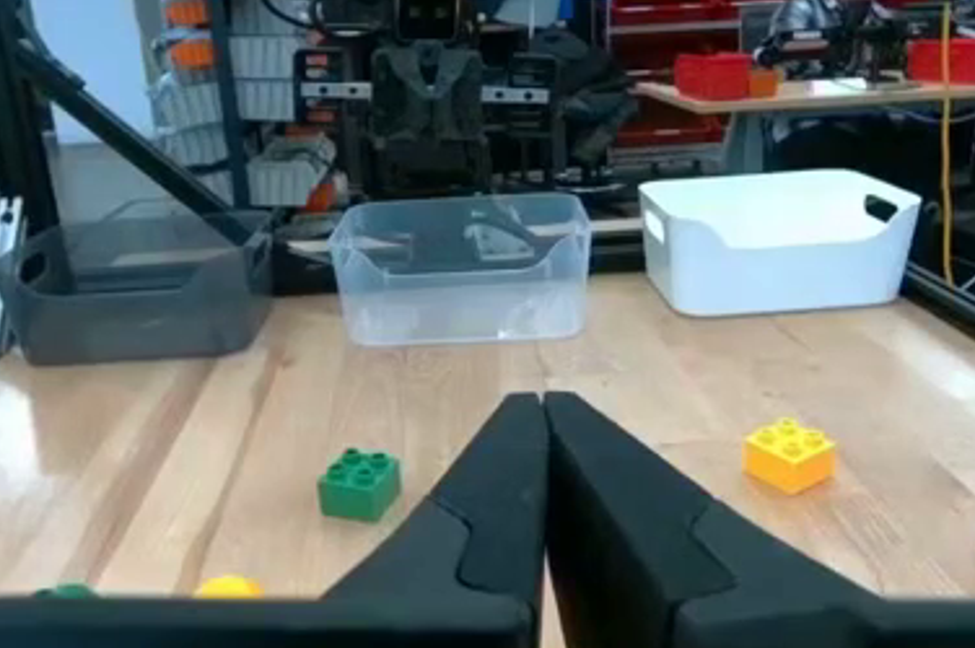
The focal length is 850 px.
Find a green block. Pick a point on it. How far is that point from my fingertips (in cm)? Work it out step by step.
Where the fingertips would meet: at (536, 426), depth ≈ 10.9 cm
Green block: at (361, 475), depth ≈ 39.9 cm
Forward = object depth - fingertip depth = 39.9 - 10.9 = 29.0 cm
Right of the fingertips ≈ -5.5 cm
Down from the fingertips ≈ 7.2 cm
Total distance = √(forward² + right² + down²) = √(29.0² + (-5.5)² + 7.2²) = 30.4 cm
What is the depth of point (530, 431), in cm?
9.2
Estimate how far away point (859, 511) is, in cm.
38.0
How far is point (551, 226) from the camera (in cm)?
68.3
